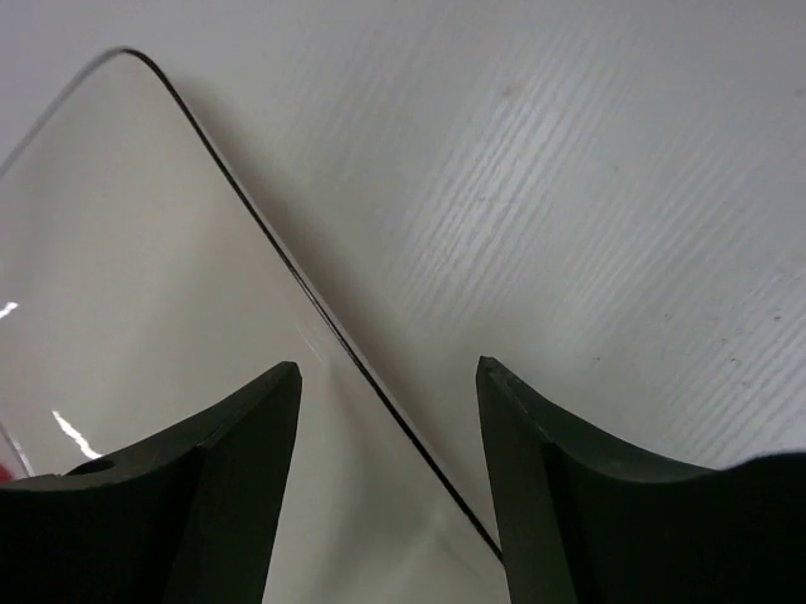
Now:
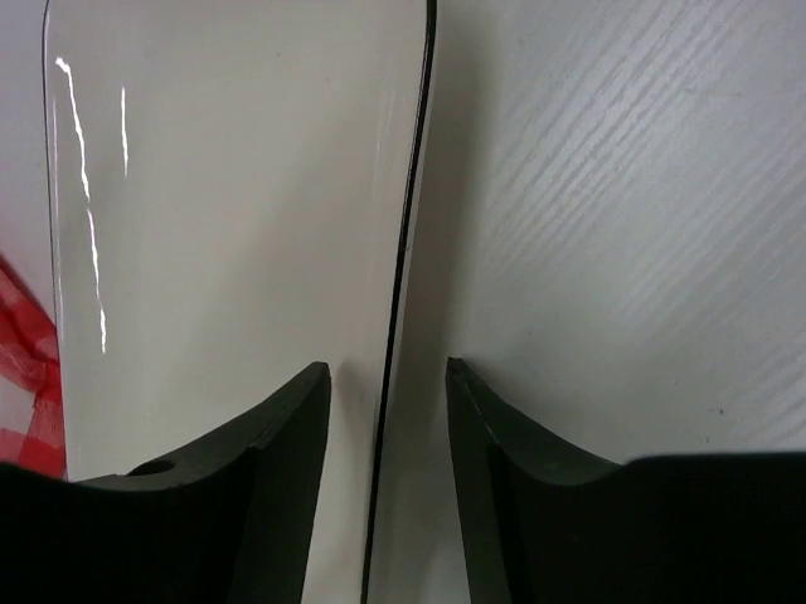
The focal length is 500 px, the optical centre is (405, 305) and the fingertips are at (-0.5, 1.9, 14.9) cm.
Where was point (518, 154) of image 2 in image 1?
[378, 244]
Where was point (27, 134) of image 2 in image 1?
out of view
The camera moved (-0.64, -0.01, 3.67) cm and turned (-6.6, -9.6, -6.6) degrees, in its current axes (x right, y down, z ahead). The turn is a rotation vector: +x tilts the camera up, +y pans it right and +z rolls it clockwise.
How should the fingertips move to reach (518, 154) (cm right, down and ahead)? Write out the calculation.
In image 1: (378, 244)
Lens distortion: small
With the camera's turn undone = (378, 244) rotated by (6.6, 9.6, 6.6) degrees = (473, 186)
Shift in x = 473 − 518 = -45 px
Pixels from centre = 473 − 405 = 68 px
Depth = (focal length × move right − pixels from centre × move ahead) ÷ shift = (500 × (-0.64) − 68 × 3.67) ÷ (-45) = (-320 − 249.56) ÷ (-45) = -569.56 ÷ (-45) = 12.7 cm
Right of the camera = (x − centre x) × depth ÷ focal length = (518 − 405) × 12.7 ÷ 500 = 2.9 cm
Down from the camera = (y − centre y) × depth ÷ focal length = (154 − 305) × 12.7 ÷ 500 = -3.8 cm
From the fingertips = (right, down, depth) − fingertips = (2.9, -3.8, 12.7) − (-0.5, 1.9, 14.9) = (3.4, -5.7, -2.2) cm
Is that point where the fingertips would close? no
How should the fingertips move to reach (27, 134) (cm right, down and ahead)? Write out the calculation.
In image 1: out of view, so can't triangulate
Depth by eye ≈ 24.4 cm
Right of the camera ≈ -18.8 cm
Down from the camera ≈ -8.5 cm
From the fingertips = (right, down, depth) − fingertips = (-18.8, -8.5, 24.4) − (-0.5, 1.9, 14.9) = (-18.3, -10.4, 9.5) cm
Is that point where the fingertips would close? no
